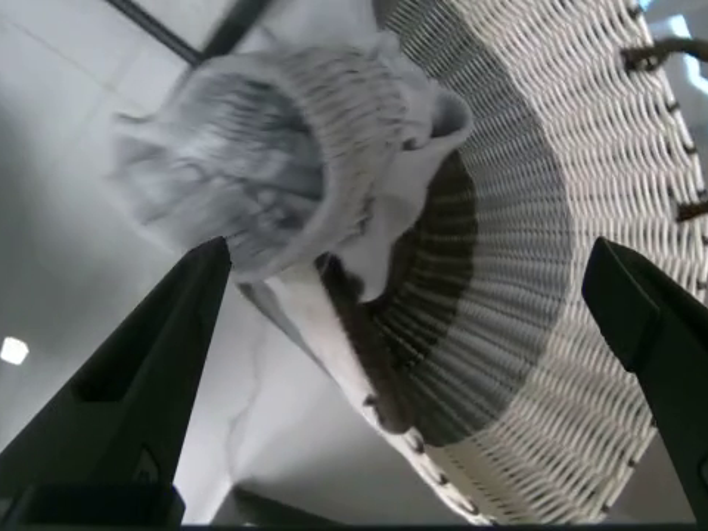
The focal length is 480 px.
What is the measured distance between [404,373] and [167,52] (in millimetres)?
507

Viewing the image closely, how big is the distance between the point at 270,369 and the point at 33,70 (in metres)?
0.473

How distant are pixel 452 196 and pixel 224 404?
0.431 metres

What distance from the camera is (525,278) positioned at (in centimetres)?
55.2

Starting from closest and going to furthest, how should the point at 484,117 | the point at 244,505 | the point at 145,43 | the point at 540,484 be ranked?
1. the point at 540,484
2. the point at 484,117
3. the point at 145,43
4. the point at 244,505

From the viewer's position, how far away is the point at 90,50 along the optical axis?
0.572 metres

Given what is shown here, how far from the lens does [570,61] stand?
1.267 ft

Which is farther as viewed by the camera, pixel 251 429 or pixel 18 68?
pixel 251 429

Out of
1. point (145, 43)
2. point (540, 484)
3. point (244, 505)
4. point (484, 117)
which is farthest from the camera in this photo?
point (244, 505)

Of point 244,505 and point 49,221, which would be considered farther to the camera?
point 244,505

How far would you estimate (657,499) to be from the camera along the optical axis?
2.537 ft

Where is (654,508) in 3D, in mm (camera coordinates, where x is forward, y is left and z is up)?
(772, -504, -408)

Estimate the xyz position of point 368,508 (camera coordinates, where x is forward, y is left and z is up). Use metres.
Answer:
(0.817, -0.025, -0.418)

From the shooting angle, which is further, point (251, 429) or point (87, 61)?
point (251, 429)

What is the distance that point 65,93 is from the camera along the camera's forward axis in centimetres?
56.7

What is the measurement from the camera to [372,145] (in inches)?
5.54

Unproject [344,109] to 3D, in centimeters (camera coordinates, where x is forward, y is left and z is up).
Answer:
(13.2, 0.2, 4.3)

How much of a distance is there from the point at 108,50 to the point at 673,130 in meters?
0.605

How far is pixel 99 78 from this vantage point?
580mm

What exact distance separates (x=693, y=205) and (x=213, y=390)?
0.605 m

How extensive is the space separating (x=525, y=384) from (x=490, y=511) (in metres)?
0.184

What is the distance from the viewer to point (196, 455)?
2.229 feet

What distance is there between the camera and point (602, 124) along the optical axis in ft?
1.312
